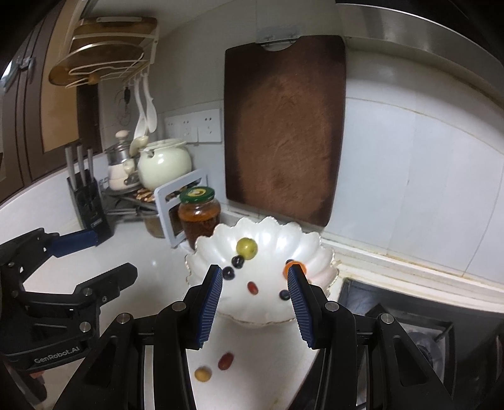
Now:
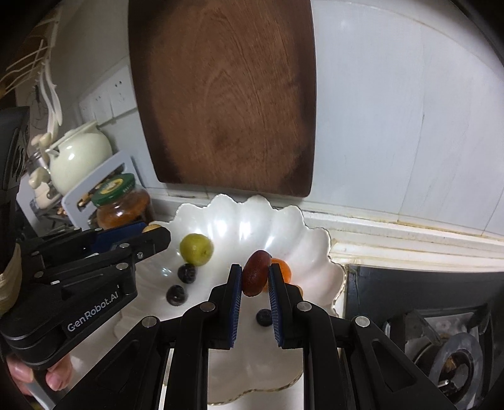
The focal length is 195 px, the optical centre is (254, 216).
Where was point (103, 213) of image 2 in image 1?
[185, 209]
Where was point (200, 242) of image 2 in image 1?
[251, 243]
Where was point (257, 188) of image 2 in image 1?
[295, 216]
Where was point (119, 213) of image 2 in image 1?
[197, 212]
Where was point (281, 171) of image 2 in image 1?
[311, 208]
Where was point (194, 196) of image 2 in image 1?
[249, 214]
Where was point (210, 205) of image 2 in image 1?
[261, 222]
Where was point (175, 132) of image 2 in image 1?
[249, 169]
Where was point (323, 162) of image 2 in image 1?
[339, 207]
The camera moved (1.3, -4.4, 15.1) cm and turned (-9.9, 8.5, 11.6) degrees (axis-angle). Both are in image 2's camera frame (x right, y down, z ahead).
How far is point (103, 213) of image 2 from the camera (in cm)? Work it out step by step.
In image 1: (185, 209)
Lens distortion: too large to triangulate
Depth by eye: about 22.8 cm
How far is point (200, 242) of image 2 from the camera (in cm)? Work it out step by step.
In image 1: (251, 243)
Lens distortion: small
Corrected for the turn = (251, 243) rotated by (9.9, -8.5, -11.6) degrees = (224, 212)
Parallax in y = 212 - 242 = -30 px
Pixels from centre = 212 - 216 = -4 px
Depth = (focal length * move down - pixels from centre * move ahead) / parallax = (195 * (-4.4) - (-4) * 15.1) / (-30) = (-858 - (-60.4)) / (-30) = -797.6 / (-30) = 26.6 cm
